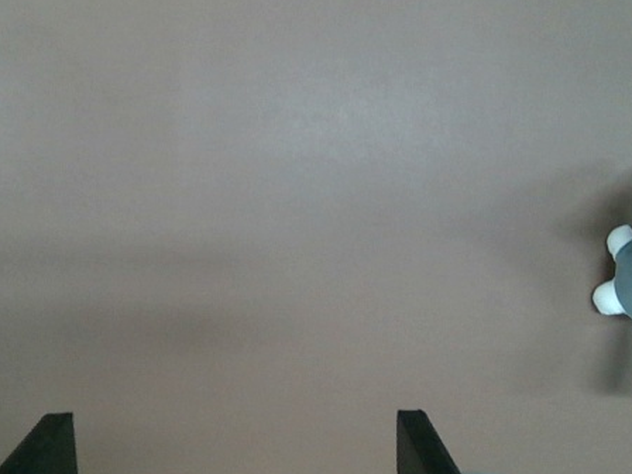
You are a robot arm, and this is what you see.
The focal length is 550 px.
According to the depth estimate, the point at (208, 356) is 27 inches from the camera.
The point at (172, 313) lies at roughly 26 inches from the camera.
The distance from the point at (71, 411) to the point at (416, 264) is 19 inches.
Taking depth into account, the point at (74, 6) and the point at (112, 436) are 21 inches apart.
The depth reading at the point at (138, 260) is 26 inches.
